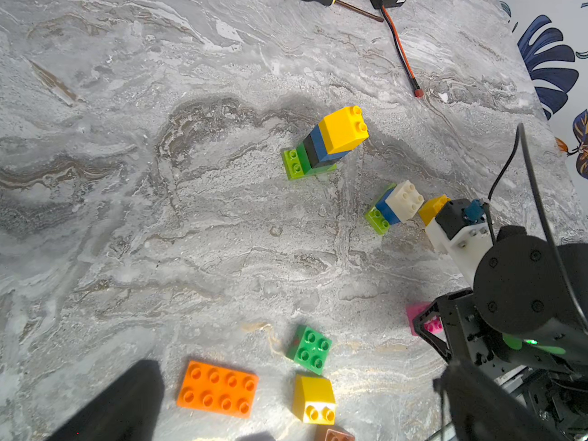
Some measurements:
(1) A horizontal line sweeps up the photo from the bottom edge. Which of the orange brick at x=219, y=390 or the small yellow brick at x=343, y=126 does it touch first?
Solution: the orange brick
(2) If the aim is to nudge the small yellow brick at x=343, y=126 so it ends up further from the orange brick at x=219, y=390, should the gripper contact the small yellow brick at x=343, y=126 on its left or right side from the camera's perspective?
Solution: left
(3) Which word wrongly describes where the small yellow brick at x=343, y=126 is relative to the orange brick at x=219, y=390, left or right?
Solution: left
